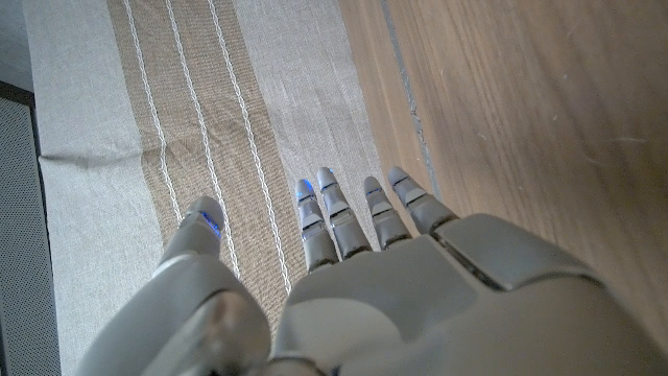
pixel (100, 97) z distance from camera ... 595 mm
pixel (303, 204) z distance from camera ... 139 mm
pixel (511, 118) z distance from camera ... 134 mm
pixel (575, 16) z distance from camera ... 92 mm
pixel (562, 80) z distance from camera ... 103 mm
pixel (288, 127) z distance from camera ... 550 mm
